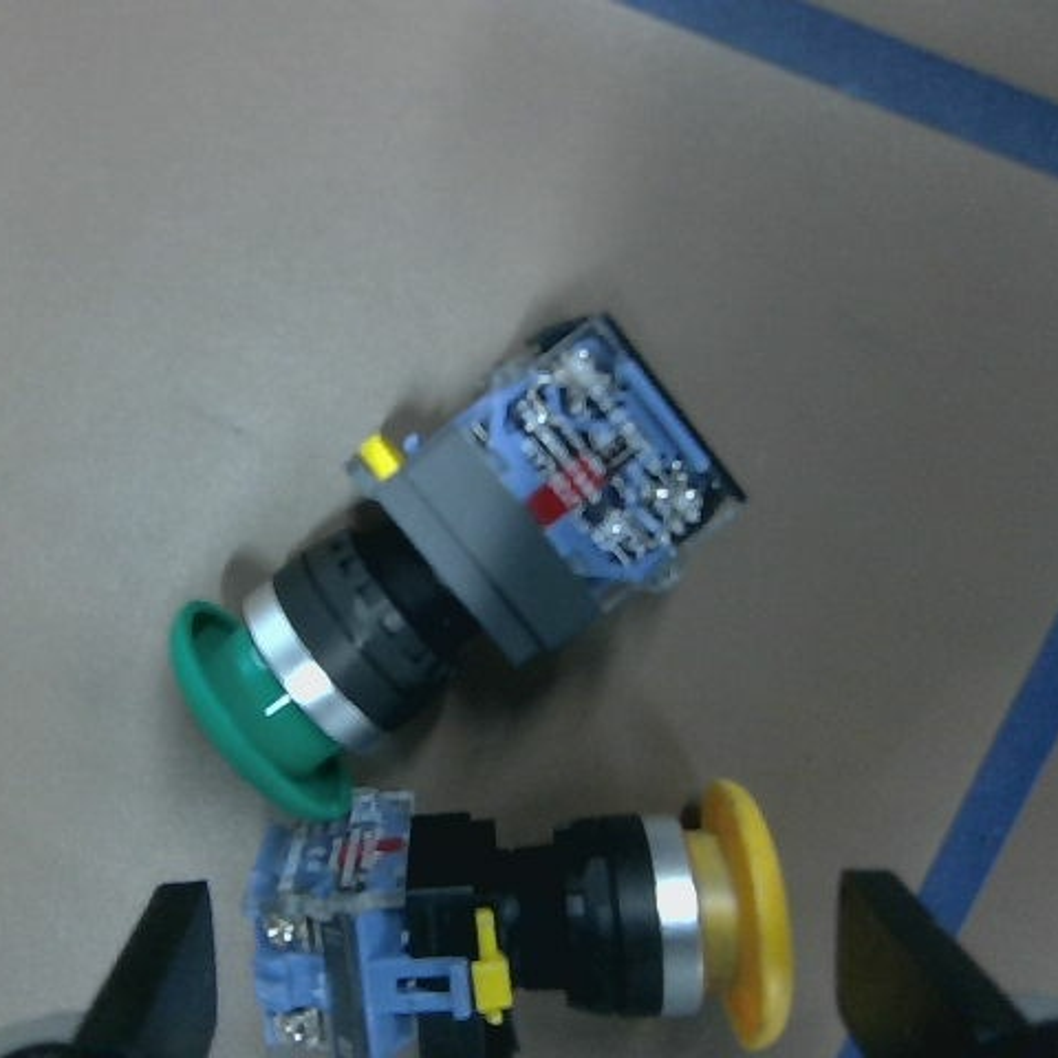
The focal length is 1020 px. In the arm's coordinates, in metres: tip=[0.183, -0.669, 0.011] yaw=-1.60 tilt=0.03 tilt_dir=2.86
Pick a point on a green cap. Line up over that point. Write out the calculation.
Green cap: at (263, 732)
Spot straight below the gripper: (517, 899)
Gap right in the image: about -0.037 m
Gap up in the image: about 0.031 m
Image right, in the arm's axes = (cos(yaw), sin(yaw)) = (cos(-1.60), sin(-1.60)) = (-0.029, -1.000)
Image up, in the arm's axes = (-sin(yaw), cos(yaw)) = (1.000, -0.029)
Move = gap right * image right + gap up * image up = -0.037 * (-0.029, -1.000) + 0.031 * (1.000, -0.029) = (0.032, 0.036) m
New position = tip + move = (0.183, -0.669) + (0.032, 0.036) = (0.215, -0.633) m
Distance to move = sqrt(0.032^2 + 0.036^2) = 0.048 m
Lined up before the move (within 0.02 m)? 0.048 >= 0.02, so no
